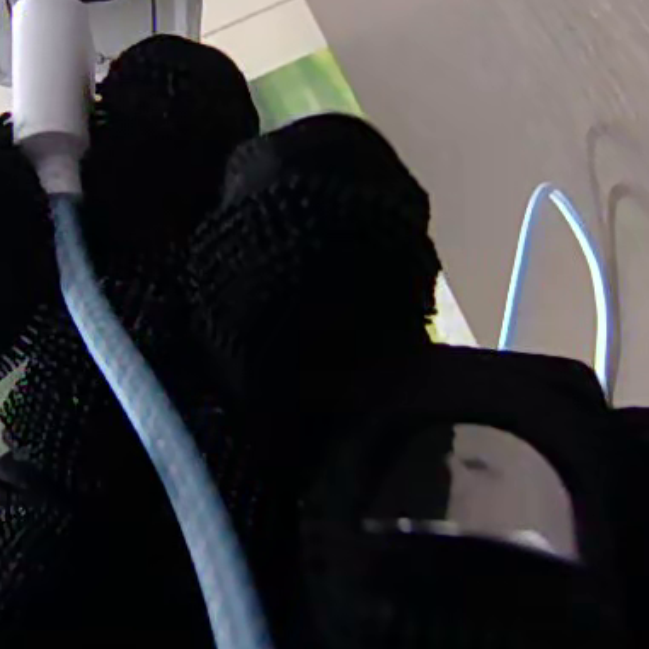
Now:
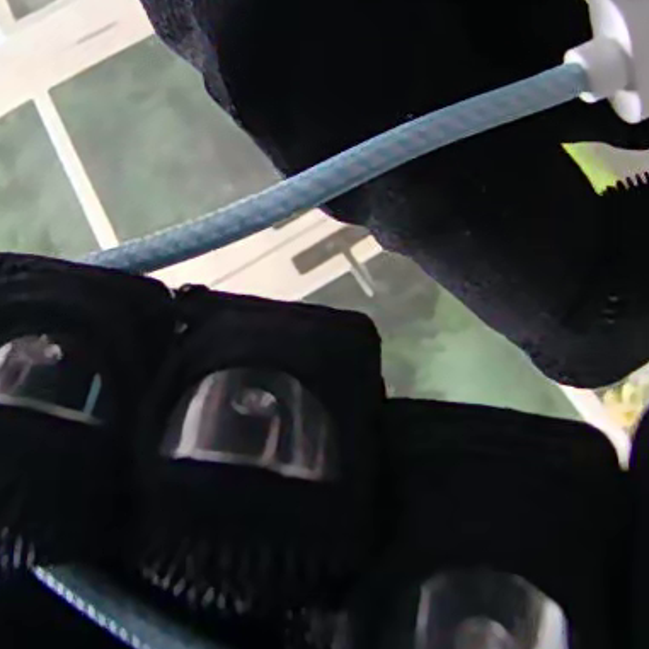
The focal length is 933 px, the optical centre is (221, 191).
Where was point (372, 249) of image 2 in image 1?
hidden
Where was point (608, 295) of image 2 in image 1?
moved
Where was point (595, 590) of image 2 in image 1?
on the gripper
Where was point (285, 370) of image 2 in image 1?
on the gripper
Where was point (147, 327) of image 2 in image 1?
on the gripper
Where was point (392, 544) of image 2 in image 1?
on the gripper
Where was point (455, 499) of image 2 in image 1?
on the gripper
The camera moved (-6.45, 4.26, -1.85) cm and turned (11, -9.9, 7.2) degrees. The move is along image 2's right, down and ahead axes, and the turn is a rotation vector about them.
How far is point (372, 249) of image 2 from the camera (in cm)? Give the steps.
Match in image 1: hidden, so can't triangulate
Depth ≈ 59.8 cm
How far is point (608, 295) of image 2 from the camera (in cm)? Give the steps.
Match in image 1: it moved, so can't triangulate
Depth ≈ 11.3 cm
